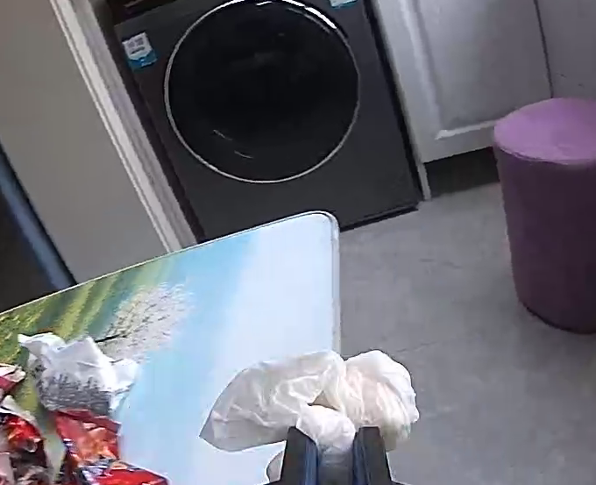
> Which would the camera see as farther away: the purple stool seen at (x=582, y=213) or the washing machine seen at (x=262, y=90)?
The washing machine is farther.
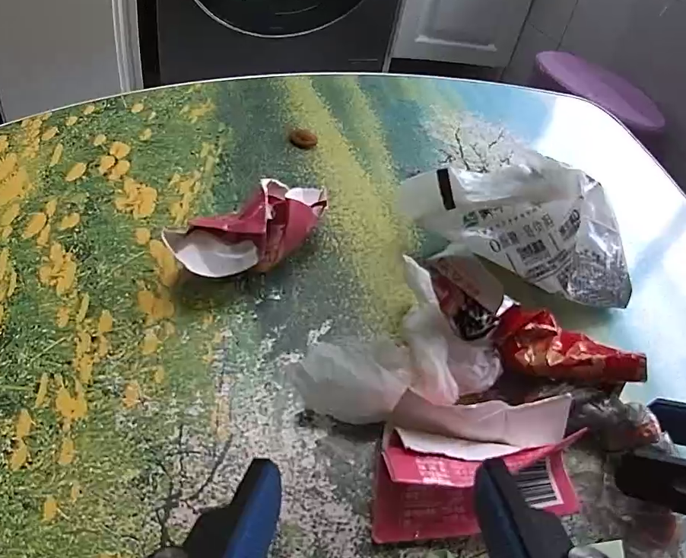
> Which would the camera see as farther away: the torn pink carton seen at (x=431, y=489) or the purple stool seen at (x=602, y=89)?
The purple stool is farther.
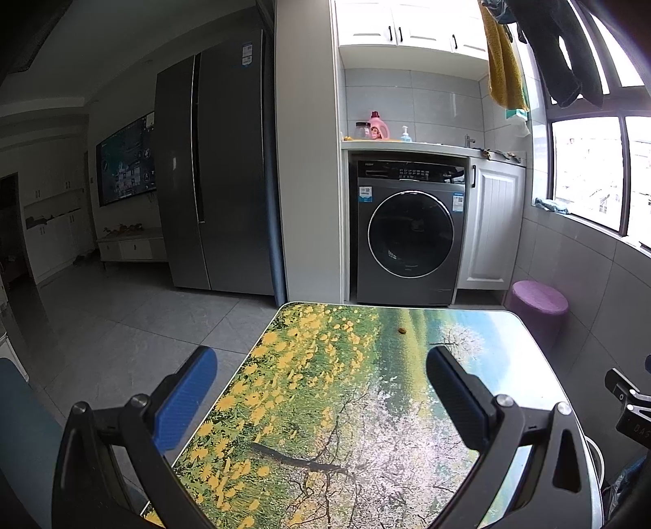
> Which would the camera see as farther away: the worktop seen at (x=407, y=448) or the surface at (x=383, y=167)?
The surface at (x=383, y=167) is farther.
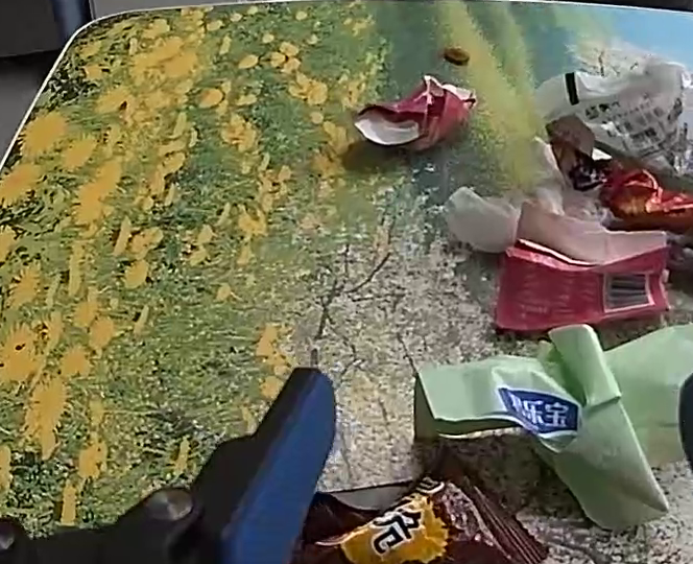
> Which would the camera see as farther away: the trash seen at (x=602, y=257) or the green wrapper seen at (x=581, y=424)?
The trash is farther.
